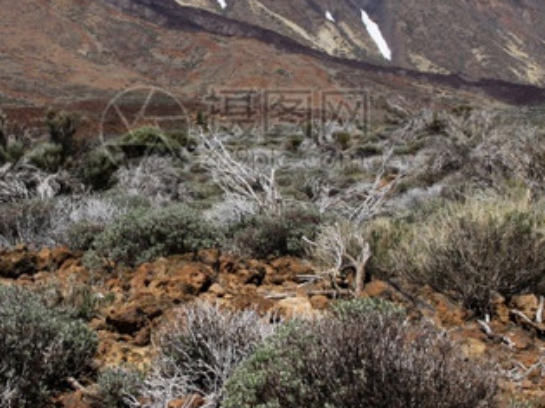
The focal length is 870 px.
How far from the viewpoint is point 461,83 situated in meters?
56.9

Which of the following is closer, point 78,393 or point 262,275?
point 78,393

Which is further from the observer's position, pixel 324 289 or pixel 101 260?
pixel 101 260

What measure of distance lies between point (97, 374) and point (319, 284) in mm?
1534

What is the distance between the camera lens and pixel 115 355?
4454mm

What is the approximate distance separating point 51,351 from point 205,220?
9.54 feet

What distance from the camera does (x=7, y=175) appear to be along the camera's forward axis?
30.7 ft

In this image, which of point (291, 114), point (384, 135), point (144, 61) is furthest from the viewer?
point (144, 61)

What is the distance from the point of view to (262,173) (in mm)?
7366

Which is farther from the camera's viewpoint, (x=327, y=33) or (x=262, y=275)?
(x=327, y=33)

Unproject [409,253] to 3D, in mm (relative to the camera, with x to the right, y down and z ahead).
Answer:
(800, 283, 5225)

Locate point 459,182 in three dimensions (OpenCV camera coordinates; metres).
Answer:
(1.82, -0.22, 8.64)

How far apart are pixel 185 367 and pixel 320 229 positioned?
2.21 m

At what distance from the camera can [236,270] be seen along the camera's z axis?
223 inches

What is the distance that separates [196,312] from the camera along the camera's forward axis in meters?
4.03

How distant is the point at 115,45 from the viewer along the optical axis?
4926cm

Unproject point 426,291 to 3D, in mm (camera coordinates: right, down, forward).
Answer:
(857, 481, 4993)

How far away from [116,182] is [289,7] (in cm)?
6911

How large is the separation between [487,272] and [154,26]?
49572mm

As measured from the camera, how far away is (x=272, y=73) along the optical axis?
45.8 metres

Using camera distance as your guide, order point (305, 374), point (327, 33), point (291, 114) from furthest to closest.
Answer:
point (327, 33) → point (291, 114) → point (305, 374)

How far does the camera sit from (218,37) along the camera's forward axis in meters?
51.6

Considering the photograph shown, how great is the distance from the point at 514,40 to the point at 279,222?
74263 mm
